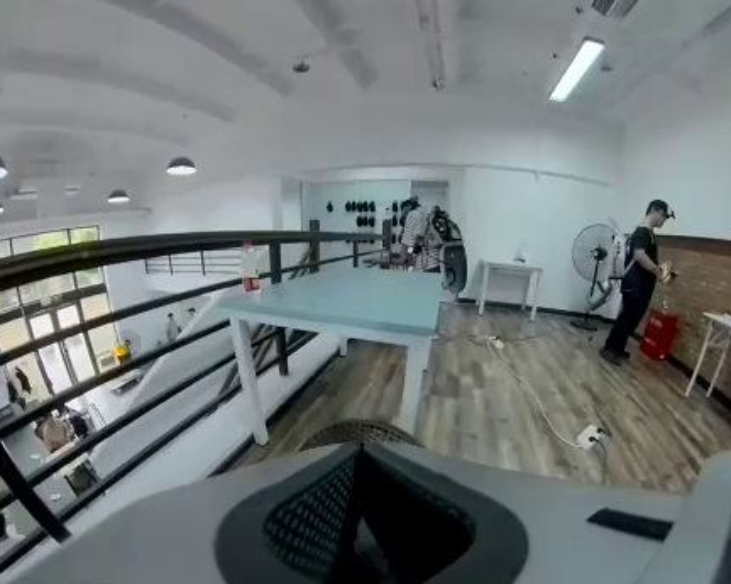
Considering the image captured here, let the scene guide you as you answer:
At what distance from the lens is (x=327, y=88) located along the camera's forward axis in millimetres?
3822

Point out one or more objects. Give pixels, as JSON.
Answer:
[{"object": "person", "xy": [643, 278]}]

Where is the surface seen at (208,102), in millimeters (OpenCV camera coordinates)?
(-2750, -3503, 3669)

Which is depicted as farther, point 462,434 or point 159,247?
point 462,434

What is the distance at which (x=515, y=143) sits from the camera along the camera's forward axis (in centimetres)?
337.1

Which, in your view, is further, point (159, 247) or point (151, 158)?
point (151, 158)

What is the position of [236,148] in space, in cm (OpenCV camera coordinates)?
(-258.6, -299.0, 458.8)

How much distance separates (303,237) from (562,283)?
13.225 ft

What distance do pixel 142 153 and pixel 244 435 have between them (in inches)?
255.11

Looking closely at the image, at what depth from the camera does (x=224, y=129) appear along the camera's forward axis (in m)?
4.535

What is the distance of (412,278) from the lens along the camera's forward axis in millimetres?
1521

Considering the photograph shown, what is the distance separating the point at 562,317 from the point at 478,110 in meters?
3.480

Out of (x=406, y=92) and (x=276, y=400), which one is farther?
(x=406, y=92)

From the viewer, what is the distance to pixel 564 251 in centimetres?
347.5

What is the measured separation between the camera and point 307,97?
158.83 inches

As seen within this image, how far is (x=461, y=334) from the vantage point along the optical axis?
2754 mm

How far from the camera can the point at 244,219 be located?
4.950 meters

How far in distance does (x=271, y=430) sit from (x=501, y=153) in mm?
4470
